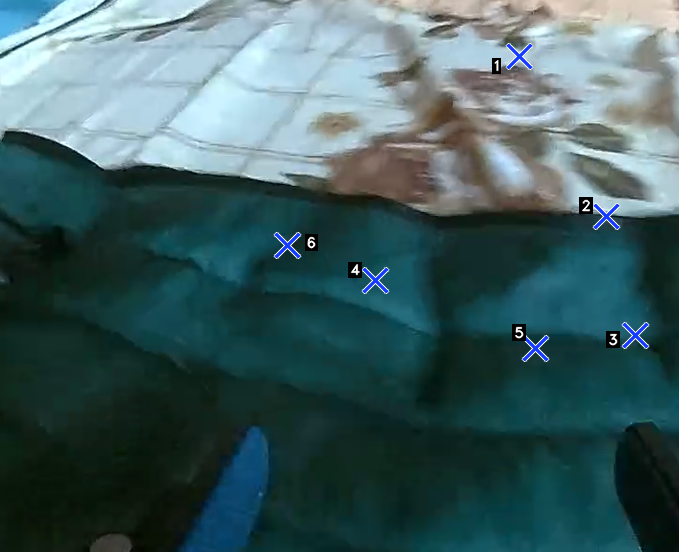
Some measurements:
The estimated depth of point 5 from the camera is 17.0 cm.
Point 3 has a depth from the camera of 16.9 cm.
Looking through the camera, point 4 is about 19.7 cm away.
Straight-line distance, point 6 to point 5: 9.5 cm.
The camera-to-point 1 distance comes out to 53.0 cm.
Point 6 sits 21.0 cm from the camera.
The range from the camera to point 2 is 20.9 cm.
